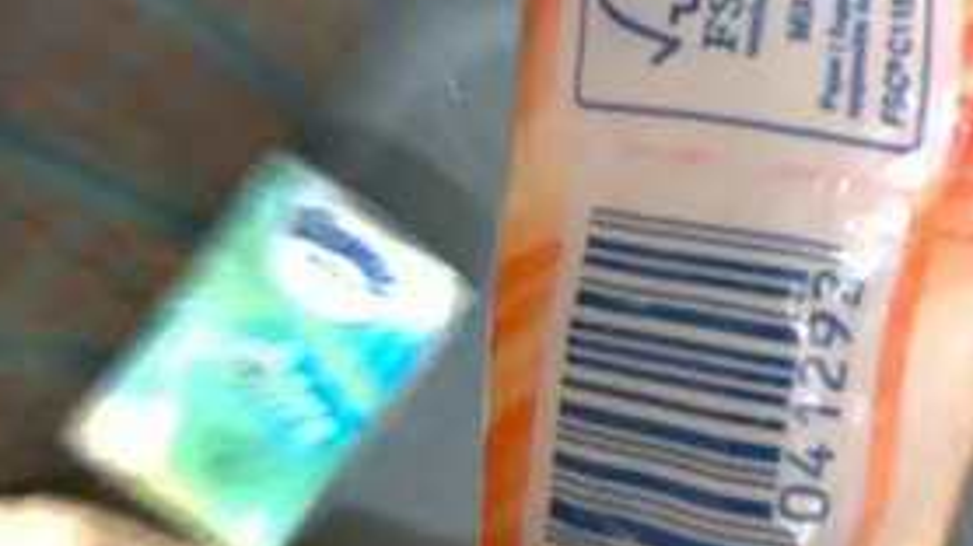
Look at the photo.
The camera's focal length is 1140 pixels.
If this image were a map with north pointing down, which of the small teal packet at pixel (x=309, y=306) or the orange packet at pixel (x=806, y=19) would lie further north? Answer: the small teal packet
If the small teal packet at pixel (x=309, y=306) gets picked up only if it is not closer to the camera than the orange packet at pixel (x=806, y=19), does the small teal packet at pixel (x=309, y=306) get picked up? Answer: yes
Which way would a fan aimed from the orange packet at pixel (x=806, y=19) at the small teal packet at pixel (x=309, y=306) push the air, right or left as seen by the camera? Answer: left
Does the small teal packet at pixel (x=309, y=306) miss out on being the more distant of it and the orange packet at pixel (x=806, y=19) from the lens? Answer: no
Viewed in portrait after an anticlockwise quarter-turn, does the small teal packet at pixel (x=309, y=306) lie toward the bottom or top? Answer: bottom
